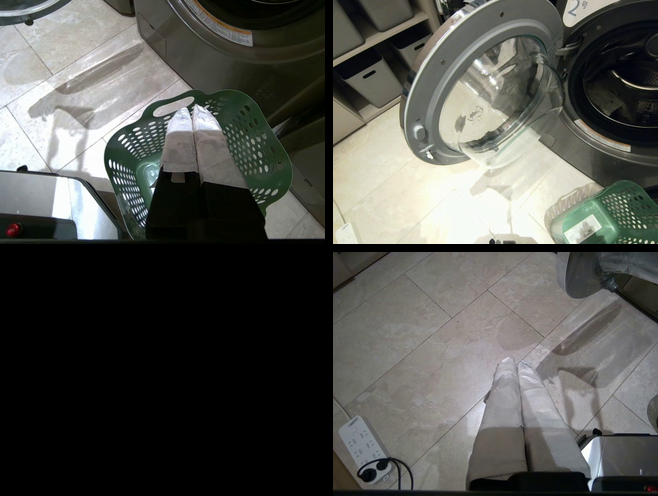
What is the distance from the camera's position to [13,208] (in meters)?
0.50

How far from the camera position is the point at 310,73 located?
41.4cm

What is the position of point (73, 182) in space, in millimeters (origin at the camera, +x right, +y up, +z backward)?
(-205, -140, -515)

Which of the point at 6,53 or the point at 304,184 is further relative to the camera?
the point at 6,53

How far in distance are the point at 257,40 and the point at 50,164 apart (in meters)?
0.75

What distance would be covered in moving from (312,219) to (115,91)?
835 mm

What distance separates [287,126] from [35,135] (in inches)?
33.26

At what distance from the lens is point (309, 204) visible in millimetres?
680

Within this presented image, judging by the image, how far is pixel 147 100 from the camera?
2.801 feet

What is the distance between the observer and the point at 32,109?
838 millimetres

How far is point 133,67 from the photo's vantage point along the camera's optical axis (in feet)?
2.94

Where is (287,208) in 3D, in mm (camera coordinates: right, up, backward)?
(427, -295, -717)

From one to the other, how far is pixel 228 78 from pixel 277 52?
7.13 inches

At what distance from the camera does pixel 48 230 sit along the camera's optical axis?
0.49 m

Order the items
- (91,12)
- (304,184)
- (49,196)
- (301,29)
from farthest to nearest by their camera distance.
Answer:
(91,12)
(304,184)
(49,196)
(301,29)

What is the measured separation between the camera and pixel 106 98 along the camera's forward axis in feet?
2.80

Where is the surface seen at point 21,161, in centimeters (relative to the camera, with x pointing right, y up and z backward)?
(-48.9, -13.9, -78.1)

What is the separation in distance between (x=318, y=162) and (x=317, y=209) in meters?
0.23

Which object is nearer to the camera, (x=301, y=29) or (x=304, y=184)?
(x=301, y=29)

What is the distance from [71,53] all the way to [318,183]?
38.72 inches

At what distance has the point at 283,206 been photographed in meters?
0.72

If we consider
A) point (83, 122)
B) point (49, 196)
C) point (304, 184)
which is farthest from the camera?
point (83, 122)

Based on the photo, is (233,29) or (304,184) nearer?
(233,29)
